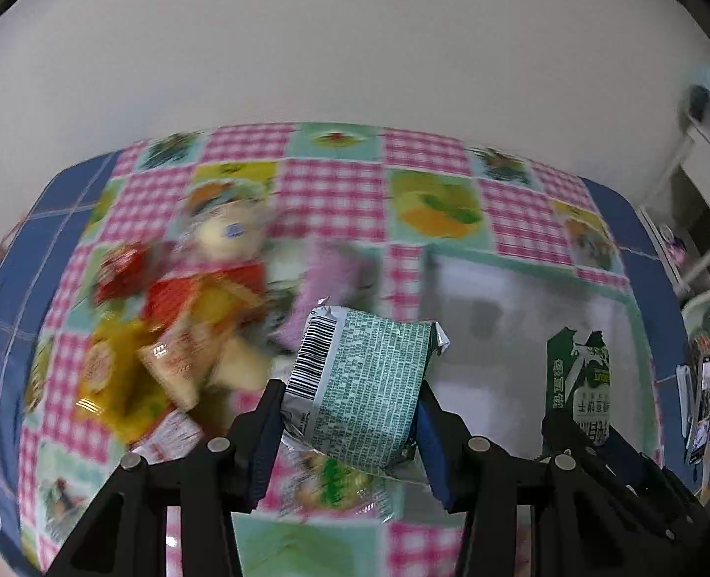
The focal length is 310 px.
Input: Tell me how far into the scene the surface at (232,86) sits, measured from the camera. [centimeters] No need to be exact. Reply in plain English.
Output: About 34 centimeters.
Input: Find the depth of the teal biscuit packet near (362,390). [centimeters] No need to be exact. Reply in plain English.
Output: Estimated at 11 centimeters.
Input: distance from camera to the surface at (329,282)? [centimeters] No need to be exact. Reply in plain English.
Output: The camera is 23 centimeters from the surface at (329,282).
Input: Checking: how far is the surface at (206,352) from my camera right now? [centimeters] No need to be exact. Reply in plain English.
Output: 20 centimeters or so.
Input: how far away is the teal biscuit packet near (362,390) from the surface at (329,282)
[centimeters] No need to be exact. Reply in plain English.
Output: 14 centimeters
